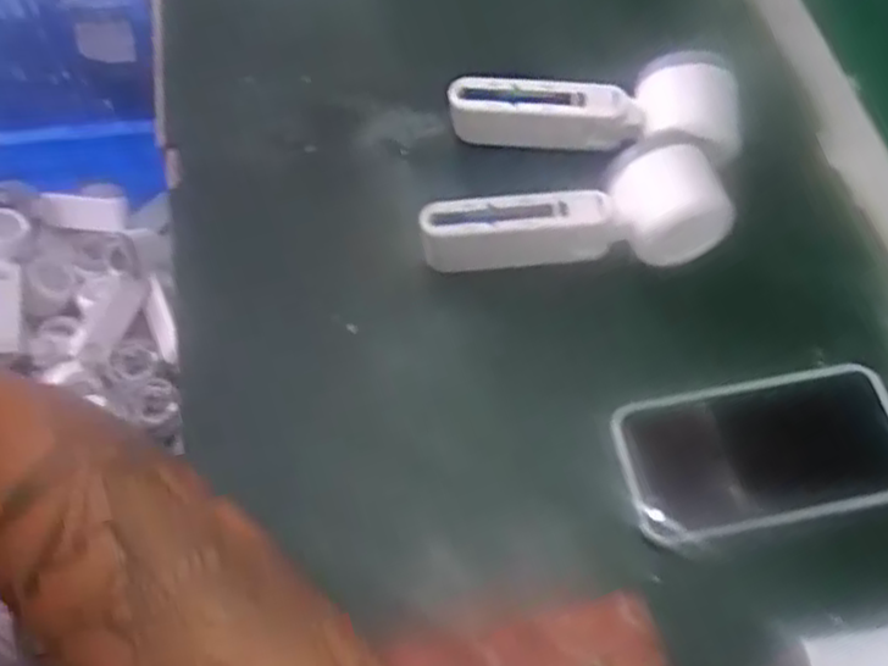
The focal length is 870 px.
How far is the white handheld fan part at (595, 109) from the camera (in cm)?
50.6
